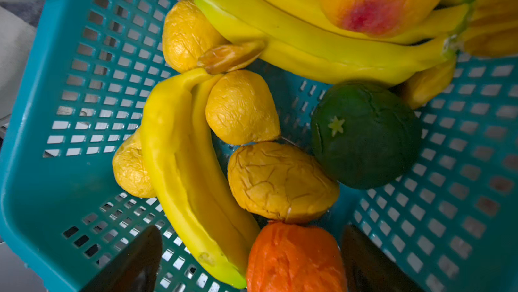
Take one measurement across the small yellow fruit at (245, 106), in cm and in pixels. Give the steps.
Physical size: about 5.3 cm
Edge pixels: (205, 112), (274, 102)
Size in the image = sqrt((274 - 205)^2 + (112 - 102)^2) = 70 px
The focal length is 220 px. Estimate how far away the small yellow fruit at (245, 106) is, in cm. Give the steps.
Distance = focal length * physical size / size in the image = 220 * 5.3 / 70 = 16.7 cm
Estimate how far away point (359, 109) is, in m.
0.129
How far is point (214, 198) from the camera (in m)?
0.174
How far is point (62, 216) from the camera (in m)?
0.156
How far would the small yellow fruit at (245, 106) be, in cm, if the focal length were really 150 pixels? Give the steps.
Distance = focal length * physical size / size in the image = 150 * 5.3 / 70 = 11.4 cm
